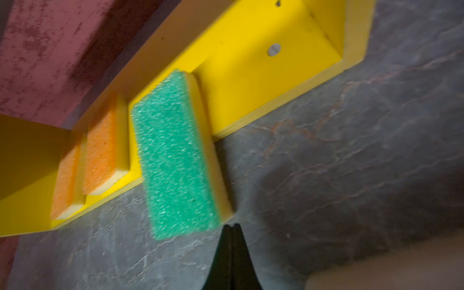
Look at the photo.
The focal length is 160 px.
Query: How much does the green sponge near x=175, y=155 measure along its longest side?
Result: The real-world length of the green sponge near x=175, y=155 comes to approximately 0.114 meters.
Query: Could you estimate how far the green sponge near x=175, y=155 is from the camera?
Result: In camera coordinates, the green sponge near x=175, y=155 has a depth of 0.125 meters.
